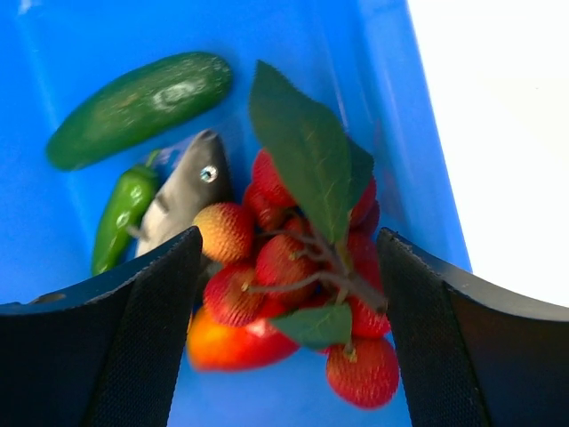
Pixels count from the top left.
The scene depth at point x=345, y=124 is 24.3 centimetres.
The scene depth at point x=217, y=305 is 20.1 centimetres.
The scene depth at point x=340, y=323 is 15.4 centimetres.
